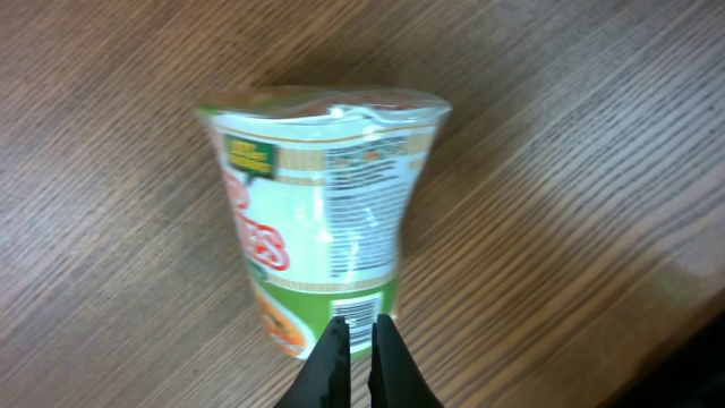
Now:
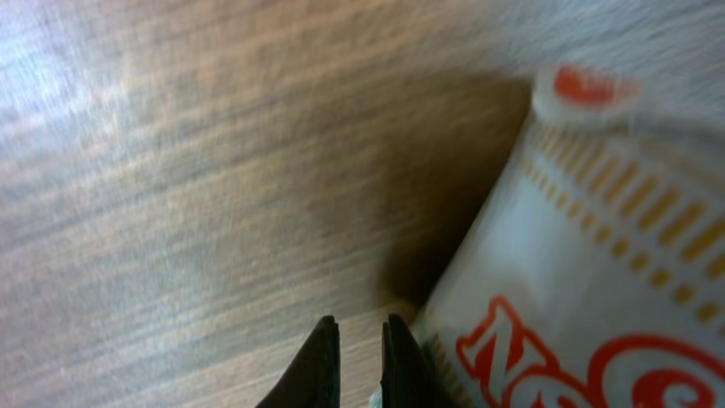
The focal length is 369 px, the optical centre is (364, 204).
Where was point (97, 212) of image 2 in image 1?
[142, 246]
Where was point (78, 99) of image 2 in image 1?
[117, 192]
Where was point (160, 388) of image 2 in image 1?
[209, 346]
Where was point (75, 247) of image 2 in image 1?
[137, 270]
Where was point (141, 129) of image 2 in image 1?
[149, 196]
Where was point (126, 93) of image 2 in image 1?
[136, 181]
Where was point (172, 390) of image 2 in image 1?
[217, 345]
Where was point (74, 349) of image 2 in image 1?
[155, 332]
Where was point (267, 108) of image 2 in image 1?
[203, 163]
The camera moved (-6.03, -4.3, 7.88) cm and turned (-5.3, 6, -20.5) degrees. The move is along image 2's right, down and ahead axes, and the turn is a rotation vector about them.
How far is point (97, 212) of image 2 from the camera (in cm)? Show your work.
Same point in image 1: (142, 246)
Lens distortion: small
Without the rotation = (142, 246) rotated by (5.3, -6, 20.5) degrees = (91, 121)
Parallax in y = 121 − 212 = -91 px
Pixels from centre = 121 − 204 = -83 px
Depth = (focal length × move down − pixels from centre × move ahead) / parallax = (369 × (-4.3) − (-83) × 7.88) / (-91) = (-1586.7 − (-654.04)) / (-91) = -932.66 / (-91) = 10.2 cm
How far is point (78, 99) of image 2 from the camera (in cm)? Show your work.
Same point in image 1: (117, 192)
Lens distortion: small
Without the rotation = (117, 192) rotated by (5.3, -6, 20.5) degrees = (81, 54)
Parallax in y = 54 − 99 = -45 px
Pixels from centre = 54 − 204 = -150 px
Depth = (focal length × move down − pixels from centre × move ahead) / parallax = (369 × (-4.3) − (-150) × 7.88) / (-45) = (-1586.7 − (-1182)) / (-45) = -404.7 / (-45) = 9.0 cm
